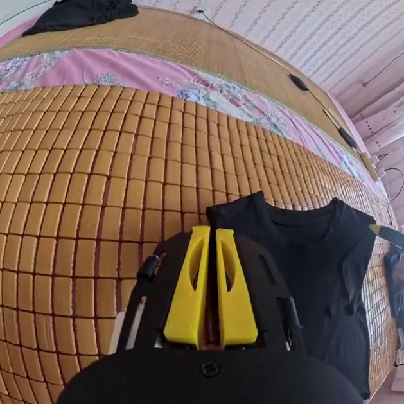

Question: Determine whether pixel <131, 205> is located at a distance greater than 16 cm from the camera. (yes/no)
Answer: Yes

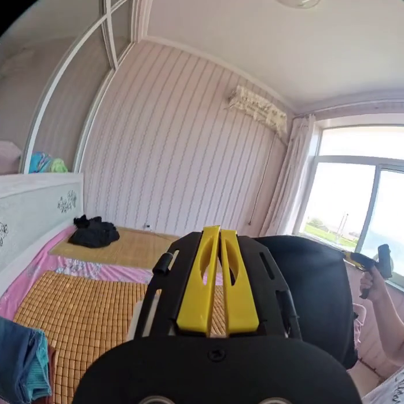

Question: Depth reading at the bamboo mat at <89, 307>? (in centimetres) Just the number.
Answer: 59.1

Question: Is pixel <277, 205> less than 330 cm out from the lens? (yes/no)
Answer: Yes

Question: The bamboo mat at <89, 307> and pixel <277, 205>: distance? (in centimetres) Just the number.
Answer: 249.3

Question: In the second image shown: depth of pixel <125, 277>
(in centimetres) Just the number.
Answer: 95.3

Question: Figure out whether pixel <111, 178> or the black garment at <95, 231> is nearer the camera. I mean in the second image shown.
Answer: black garment at <95, 231>

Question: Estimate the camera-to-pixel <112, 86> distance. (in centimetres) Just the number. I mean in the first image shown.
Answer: 30.1

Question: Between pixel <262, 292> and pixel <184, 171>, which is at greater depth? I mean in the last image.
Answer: pixel <184, 171>

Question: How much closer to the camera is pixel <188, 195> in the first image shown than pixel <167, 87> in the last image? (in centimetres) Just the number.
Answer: 157.9

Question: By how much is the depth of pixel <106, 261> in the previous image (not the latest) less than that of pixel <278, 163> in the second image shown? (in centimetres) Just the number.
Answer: 230.9

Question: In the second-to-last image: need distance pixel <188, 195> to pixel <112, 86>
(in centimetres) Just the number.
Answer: 27.8

